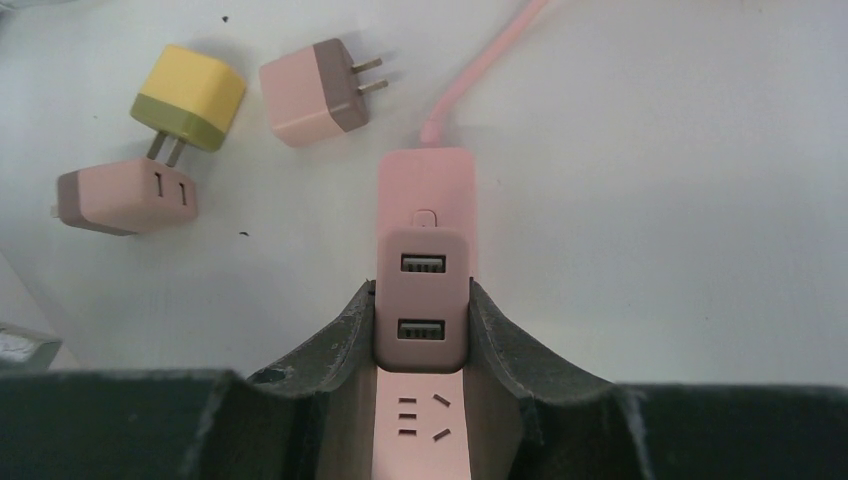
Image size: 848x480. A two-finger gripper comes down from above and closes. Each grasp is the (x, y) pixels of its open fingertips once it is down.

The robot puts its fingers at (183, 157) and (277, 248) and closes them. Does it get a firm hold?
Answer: No

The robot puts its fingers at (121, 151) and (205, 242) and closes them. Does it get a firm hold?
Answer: Yes

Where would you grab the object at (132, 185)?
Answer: [[117, 280], [180, 129]]

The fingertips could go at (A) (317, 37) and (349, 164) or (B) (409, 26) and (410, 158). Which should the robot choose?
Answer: A

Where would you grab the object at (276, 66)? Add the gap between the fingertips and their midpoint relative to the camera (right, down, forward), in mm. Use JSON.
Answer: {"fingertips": [[307, 37], [346, 168]], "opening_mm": 80, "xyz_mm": [-54, -74, 229]}

